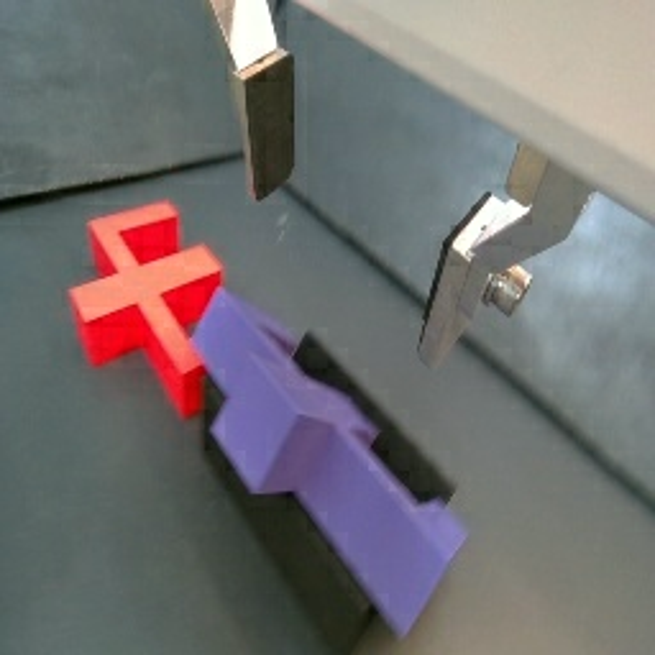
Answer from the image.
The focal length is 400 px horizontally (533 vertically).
- how far away is the surface at (60, 234) from the camera in this shot
Use inches.
- 13.9 inches
- Please identify which of the surface at (198, 523) and the surface at (643, 385) is nearest the camera.
- The surface at (198, 523)
- How far back from the lens is the surface at (308, 24) in inches?
- 20.3 inches
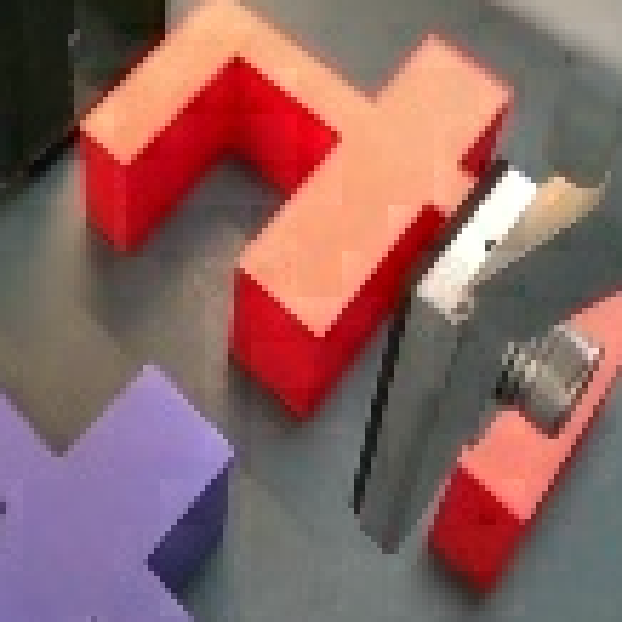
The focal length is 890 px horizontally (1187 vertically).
- how far away is the surface at (539, 368) from the camera in this shot
Use inches.
- 4.7 inches
- Please identify which of the surface at (447, 396) and the surface at (402, 128) is nearest the camera.
- The surface at (447, 396)
- How far back from the lens is the surface at (311, 31) in inches?
- 14.0 inches
